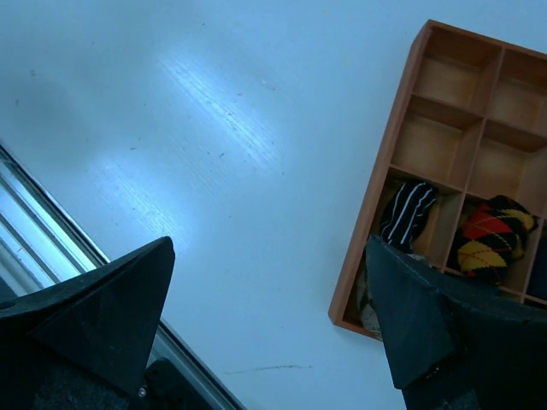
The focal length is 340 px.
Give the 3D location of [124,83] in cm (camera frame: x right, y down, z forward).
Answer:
(-19.4, -14.9, 41.4)

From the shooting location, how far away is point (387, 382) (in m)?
0.373

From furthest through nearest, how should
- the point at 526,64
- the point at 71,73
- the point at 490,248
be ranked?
the point at 71,73
the point at 526,64
the point at 490,248

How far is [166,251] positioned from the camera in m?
0.141

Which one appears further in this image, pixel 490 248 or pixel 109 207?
pixel 109 207

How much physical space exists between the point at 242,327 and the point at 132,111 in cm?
29.1

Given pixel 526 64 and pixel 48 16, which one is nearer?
pixel 526 64

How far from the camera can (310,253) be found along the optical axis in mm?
389

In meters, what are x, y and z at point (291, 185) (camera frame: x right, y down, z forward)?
(0.012, -0.021, 0.398)

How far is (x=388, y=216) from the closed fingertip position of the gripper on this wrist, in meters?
0.247

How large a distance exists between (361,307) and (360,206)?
0.116 meters

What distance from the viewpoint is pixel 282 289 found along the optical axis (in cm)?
38.6

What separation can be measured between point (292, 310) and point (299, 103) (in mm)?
245

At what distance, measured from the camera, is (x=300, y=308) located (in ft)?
1.257

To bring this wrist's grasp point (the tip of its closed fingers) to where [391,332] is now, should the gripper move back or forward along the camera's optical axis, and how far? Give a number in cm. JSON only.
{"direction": "back", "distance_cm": 3.3}

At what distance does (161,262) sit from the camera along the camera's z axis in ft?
0.447

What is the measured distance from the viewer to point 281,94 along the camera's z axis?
1.344 feet

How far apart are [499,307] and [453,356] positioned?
0.015m

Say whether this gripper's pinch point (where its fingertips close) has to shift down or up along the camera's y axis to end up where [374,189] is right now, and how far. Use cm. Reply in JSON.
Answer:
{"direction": "up", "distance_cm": 3.3}

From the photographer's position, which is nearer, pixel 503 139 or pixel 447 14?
pixel 503 139

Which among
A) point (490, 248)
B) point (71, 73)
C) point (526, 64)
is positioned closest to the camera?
point (490, 248)

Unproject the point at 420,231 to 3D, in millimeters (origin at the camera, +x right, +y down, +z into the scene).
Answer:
(157, 32, 374)

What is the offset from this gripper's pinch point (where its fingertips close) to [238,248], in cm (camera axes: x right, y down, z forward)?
(-4.3, 3.4, 24.2)

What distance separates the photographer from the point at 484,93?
0.375m

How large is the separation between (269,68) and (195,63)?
9.3 centimetres

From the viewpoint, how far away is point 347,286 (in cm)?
33.9

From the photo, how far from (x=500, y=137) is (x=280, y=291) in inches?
12.20
